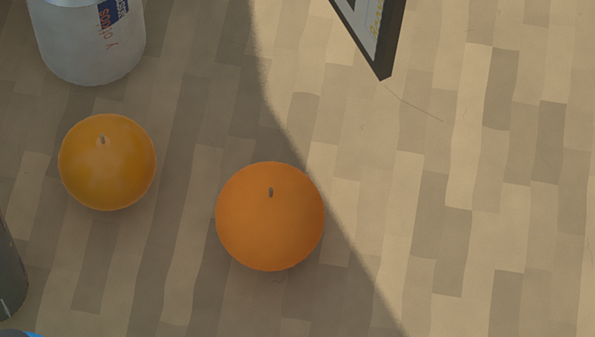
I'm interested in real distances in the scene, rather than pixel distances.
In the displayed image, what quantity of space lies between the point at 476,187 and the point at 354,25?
165mm

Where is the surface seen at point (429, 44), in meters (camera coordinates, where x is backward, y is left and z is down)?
(-0.956, -0.093, -0.087)

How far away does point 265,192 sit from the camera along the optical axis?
0.833 m

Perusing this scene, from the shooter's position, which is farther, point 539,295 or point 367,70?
point 367,70

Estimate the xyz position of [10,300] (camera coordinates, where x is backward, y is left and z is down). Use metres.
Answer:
(-0.836, 0.177, 0.081)

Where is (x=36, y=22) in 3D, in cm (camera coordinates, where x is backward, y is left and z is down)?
(-87.9, 16.9, -9.4)

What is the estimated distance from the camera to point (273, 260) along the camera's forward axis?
84.0 cm

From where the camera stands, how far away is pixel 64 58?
898 millimetres

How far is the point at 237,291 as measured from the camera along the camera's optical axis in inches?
34.40

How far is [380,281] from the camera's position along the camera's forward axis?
88.0cm

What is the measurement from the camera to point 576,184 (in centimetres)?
91.4

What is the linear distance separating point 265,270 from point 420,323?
10.6 centimetres

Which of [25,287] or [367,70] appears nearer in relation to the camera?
[25,287]

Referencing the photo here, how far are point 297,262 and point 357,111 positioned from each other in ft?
0.434

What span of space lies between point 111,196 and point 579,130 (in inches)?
12.72

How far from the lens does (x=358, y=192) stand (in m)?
0.906

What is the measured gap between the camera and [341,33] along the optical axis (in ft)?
3.141

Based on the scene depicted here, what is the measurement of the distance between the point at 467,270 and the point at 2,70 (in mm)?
345

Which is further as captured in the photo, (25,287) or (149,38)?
(149,38)

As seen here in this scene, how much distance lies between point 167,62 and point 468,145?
0.215 meters

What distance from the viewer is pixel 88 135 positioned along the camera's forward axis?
0.854 meters
